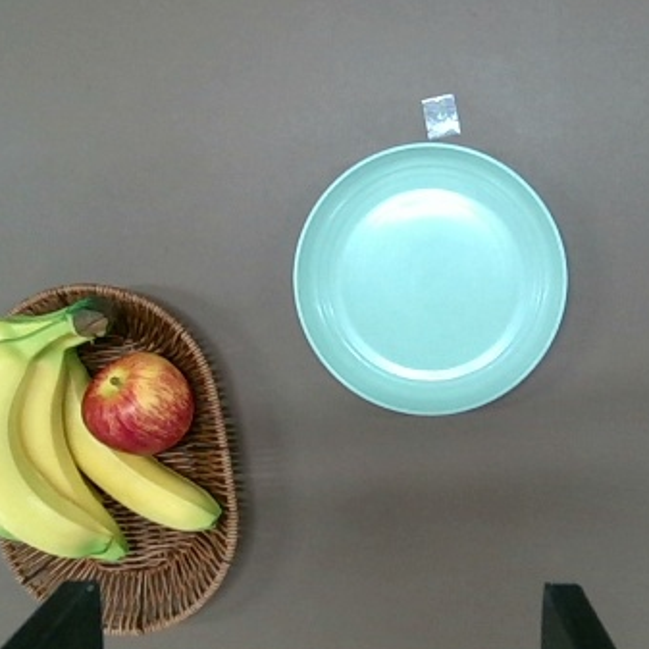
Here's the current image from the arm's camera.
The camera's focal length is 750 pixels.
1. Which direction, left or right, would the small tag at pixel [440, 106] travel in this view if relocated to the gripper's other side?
left
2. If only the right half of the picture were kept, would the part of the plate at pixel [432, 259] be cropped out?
no
